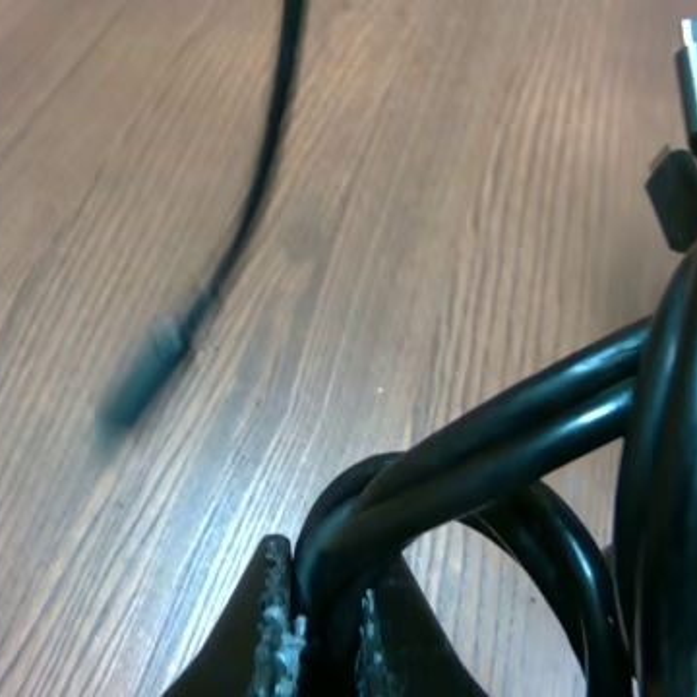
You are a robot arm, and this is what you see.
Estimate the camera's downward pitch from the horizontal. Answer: about 61 degrees
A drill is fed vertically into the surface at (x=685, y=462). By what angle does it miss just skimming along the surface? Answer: about 58 degrees
